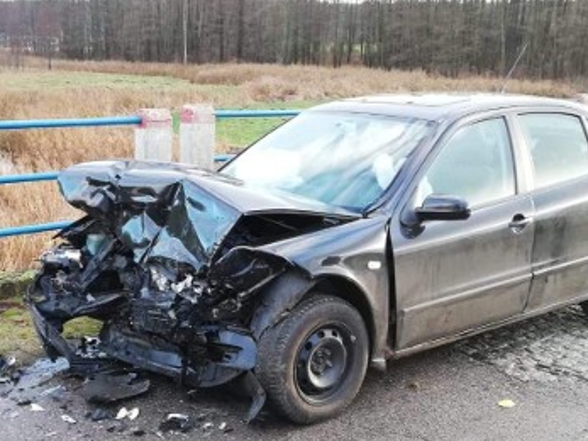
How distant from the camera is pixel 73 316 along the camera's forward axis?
456 cm

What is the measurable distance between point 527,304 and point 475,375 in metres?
0.65

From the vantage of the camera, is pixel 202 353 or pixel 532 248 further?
pixel 532 248

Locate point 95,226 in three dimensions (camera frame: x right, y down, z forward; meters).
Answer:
(-1.21, 0.04, 4.77)

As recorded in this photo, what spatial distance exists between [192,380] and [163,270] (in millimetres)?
602

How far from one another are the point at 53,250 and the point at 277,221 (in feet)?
5.51

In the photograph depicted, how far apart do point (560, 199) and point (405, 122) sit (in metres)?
1.23

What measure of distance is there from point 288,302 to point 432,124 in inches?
63.9

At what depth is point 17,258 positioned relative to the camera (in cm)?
686

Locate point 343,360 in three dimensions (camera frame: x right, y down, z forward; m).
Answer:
(0.26, 0.76, 4.35)

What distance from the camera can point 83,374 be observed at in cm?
466

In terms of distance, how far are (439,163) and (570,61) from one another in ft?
236

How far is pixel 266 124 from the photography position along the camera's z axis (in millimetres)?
25343

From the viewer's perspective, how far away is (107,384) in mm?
4470

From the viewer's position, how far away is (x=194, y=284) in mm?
4025

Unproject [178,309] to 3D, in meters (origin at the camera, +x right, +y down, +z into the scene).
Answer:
(-0.59, 0.46, 4.03)

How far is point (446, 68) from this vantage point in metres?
77.3

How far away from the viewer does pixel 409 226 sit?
4543 millimetres

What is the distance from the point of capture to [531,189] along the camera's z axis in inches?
210
